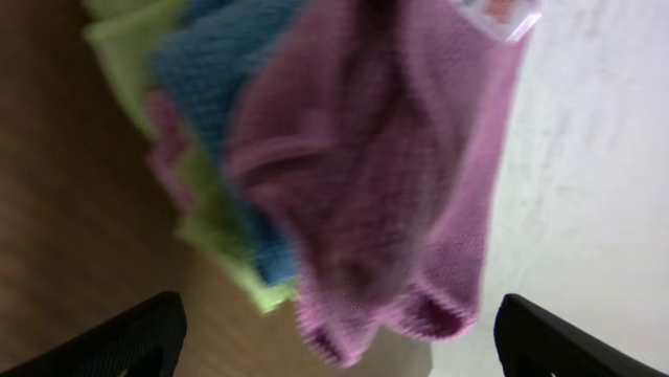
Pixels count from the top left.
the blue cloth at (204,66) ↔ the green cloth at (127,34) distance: 5.5 cm
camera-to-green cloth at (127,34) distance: 13.1 cm
